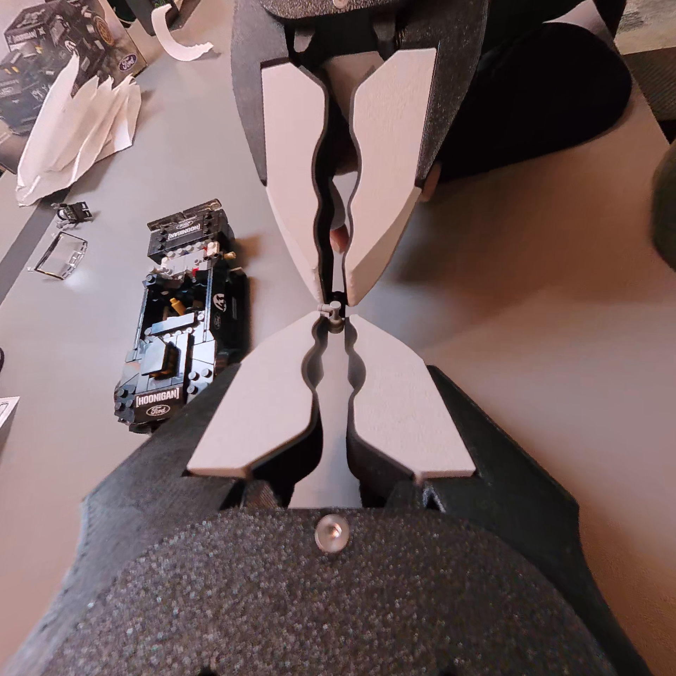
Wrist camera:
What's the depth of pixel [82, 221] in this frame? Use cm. 31.7 cm
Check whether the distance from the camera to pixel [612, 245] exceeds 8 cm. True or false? true
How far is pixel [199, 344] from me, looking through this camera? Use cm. 17.0 cm
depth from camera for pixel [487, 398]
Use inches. 5.7 in
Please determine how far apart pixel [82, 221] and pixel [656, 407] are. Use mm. 494 mm
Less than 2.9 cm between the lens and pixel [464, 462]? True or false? false
